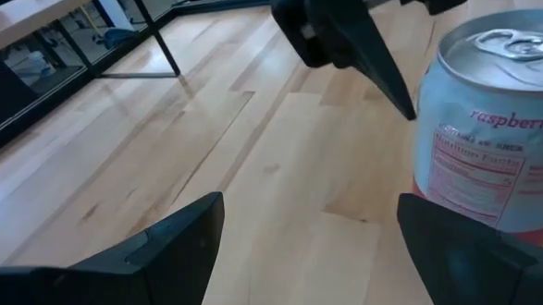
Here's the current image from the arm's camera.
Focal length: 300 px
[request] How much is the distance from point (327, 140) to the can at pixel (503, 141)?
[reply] The distance is about 174 millimetres.
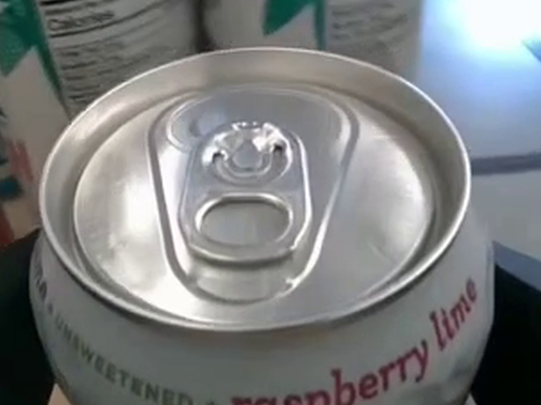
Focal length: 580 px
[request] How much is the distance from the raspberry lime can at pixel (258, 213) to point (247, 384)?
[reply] The distance is about 20 millimetres.
